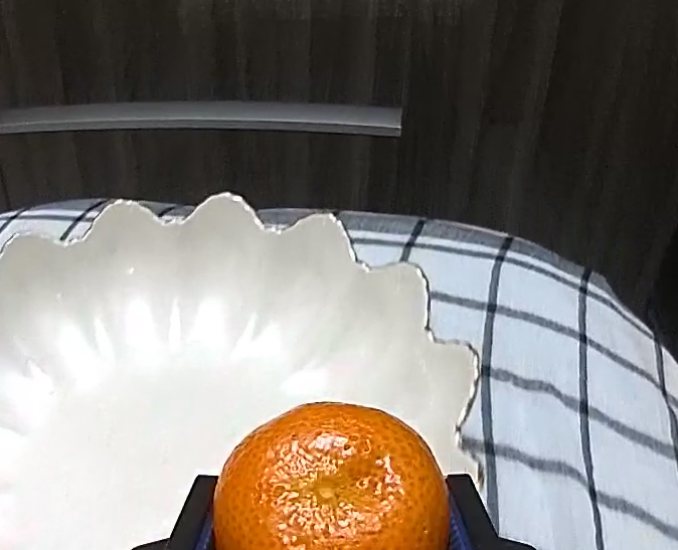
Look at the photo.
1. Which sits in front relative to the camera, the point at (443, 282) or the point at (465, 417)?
point at (465, 417)
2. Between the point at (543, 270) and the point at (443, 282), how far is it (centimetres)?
7.4
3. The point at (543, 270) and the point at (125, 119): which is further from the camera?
point at (125, 119)
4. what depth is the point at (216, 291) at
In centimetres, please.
34.6
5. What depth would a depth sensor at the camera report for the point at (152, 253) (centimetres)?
34.6
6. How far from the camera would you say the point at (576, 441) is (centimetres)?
29.5
